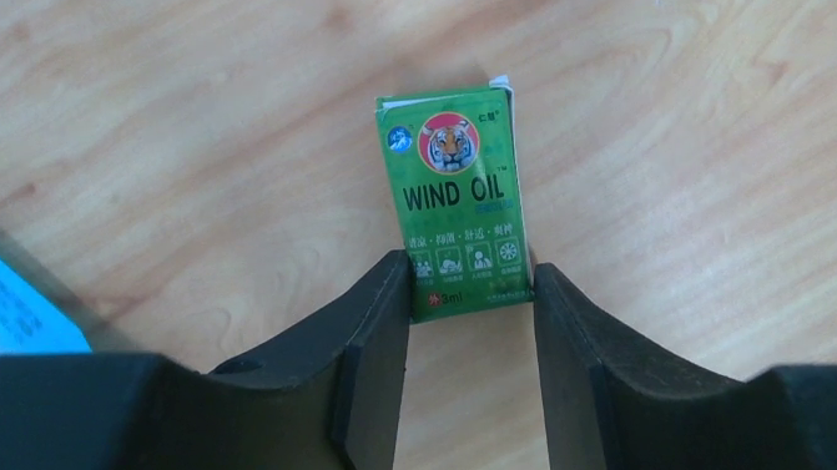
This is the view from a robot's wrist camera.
Input: How wide does the green Wind Oil box measure?
[A] 5.4 cm [B] 3.1 cm [C] 9.4 cm
Output: B
Input: length the green Wind Oil box please
[A] 9.9 cm [B] 5.6 cm
Output: B
Input: What's the z-distance of the green Wind Oil box from the camera?
[A] 13.2 cm [B] 27.3 cm
Output: A
